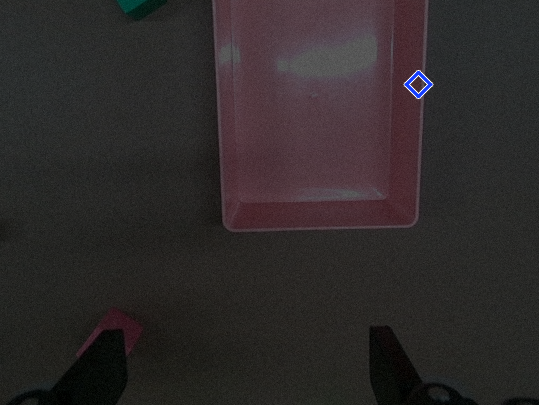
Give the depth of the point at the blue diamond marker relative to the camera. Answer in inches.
Approximately 19.0 in.
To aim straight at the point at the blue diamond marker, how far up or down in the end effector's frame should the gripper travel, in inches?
Nudge it 5.3 in up.
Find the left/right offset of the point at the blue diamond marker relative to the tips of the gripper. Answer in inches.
Estimate: 7.1 in right.
